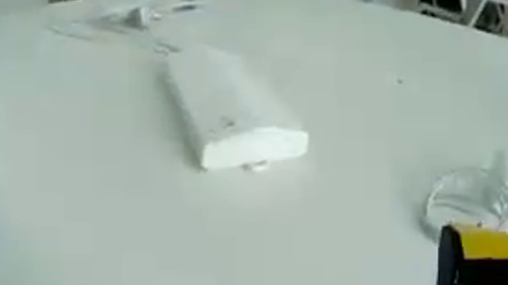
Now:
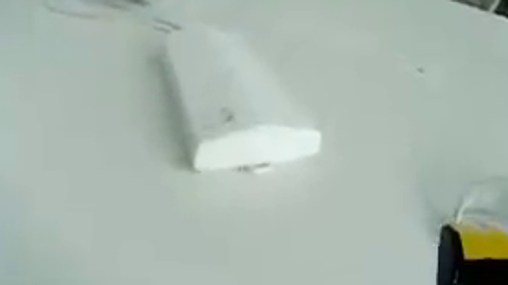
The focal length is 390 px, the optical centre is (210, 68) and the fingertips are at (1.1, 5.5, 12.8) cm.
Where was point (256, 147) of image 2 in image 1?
[255, 148]
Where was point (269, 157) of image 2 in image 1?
[267, 156]
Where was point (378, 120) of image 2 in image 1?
[361, 125]
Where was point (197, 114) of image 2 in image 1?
[201, 121]
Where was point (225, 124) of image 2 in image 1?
[226, 128]
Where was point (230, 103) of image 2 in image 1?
[231, 112]
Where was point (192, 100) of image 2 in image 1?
[195, 110]
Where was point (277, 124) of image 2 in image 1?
[272, 127]
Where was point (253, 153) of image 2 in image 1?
[252, 153]
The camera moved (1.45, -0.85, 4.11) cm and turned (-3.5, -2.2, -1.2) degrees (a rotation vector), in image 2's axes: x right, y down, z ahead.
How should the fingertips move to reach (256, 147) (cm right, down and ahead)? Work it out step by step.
Match in image 1: (255, 148)
Lens distortion: small
With the camera's turn undone = (255, 148) rotated by (3.5, 2.2, 1.2) degrees = (268, 125)
Shift in y = 125 − 147 = -22 px
Pixels from centre = 125 − 68 = 57 px
Depth = (focal length × move down − pixels from centre × move ahead) ÷ shift = (390 × (-0.85) − 57 × 4.11) ÷ (-22) = (-331.5 − 234.27) ÷ (-22) = -565.77 ÷ (-22) = 25.7 cm
Right of the camera = (x − centre x) × depth ÷ focal length = (256 − 210) × 25.7 ÷ 390 = 3.0 cm
Down from the camera = (y − centre y) × depth ÷ focal length = (147 − 68) × 25.7 ÷ 390 = 5.2 cm
Offset = (right, down, depth) − fingertips = (3.0, 5.2, 25.7) − (1.1, 5.5, 12.8) = (1.9, -0.3, 12.9) cm
Is that point where the fingertips would close? no
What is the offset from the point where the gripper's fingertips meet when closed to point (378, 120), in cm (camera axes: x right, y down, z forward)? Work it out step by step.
Match in image 1: (361, 125)
Lens distortion: large, but it has little effect on this depth
With the camera's turn undone = (361, 125) rotated by (3.5, 2.2, 1.2) degrees = (376, 105)
Shift in y = 105 − 120 = -15 px
Pixels from centre = 105 − 68 = 37 px
Depth = (focal length × move down − pixels from centre × move ahead) ÷ shift = (390 × (-0.85) − 37 × 4.11) ÷ (-15) = (-331.5 − 152.07) ÷ (-15) = -483.57 ÷ (-15) = 32.2 cm
Right of the camera ≈ 14.9 cm
Down from the camera ≈ 4.6 cm
Offset = (right, down, depth) − fingertips = (14.9, 4.6, 32.2) − (1.1, 5.5, 12.8) = (13.8, -0.9, 19.4) cm
Is that point where the fingertips would close? no
